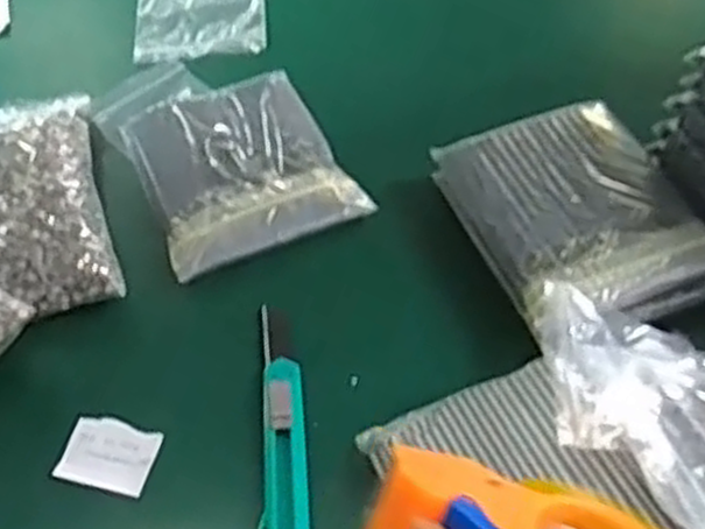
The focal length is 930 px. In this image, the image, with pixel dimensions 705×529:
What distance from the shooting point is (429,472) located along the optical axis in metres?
0.40

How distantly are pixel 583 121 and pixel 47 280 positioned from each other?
415 millimetres

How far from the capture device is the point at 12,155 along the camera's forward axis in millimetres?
722

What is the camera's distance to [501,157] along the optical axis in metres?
0.69

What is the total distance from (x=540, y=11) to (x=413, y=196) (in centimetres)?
52.4

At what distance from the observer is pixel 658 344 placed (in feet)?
1.90

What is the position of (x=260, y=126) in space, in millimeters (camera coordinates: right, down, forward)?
(-75, -113, 759)

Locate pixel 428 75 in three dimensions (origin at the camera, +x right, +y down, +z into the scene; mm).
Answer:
(75, -187, 917)

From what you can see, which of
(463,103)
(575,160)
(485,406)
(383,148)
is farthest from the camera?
(463,103)

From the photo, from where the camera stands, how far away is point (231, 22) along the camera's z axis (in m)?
0.88

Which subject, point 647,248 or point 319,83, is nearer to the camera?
point 647,248

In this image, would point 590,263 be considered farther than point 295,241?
No

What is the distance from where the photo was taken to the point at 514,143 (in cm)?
69.8

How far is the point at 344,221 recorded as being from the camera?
27.64 inches

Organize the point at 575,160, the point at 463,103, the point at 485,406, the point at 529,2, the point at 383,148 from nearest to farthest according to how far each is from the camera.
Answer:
the point at 485,406 < the point at 575,160 < the point at 383,148 < the point at 463,103 < the point at 529,2

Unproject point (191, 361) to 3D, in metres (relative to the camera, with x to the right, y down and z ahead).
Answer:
(-0.120, 0.073, 0.692)

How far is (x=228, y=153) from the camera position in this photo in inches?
29.05

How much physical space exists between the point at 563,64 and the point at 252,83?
431 mm

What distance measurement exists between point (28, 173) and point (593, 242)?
1.382 ft

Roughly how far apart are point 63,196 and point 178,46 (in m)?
0.23

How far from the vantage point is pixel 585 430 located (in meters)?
0.52

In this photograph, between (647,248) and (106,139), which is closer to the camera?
(647,248)

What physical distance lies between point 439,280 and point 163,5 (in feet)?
1.38
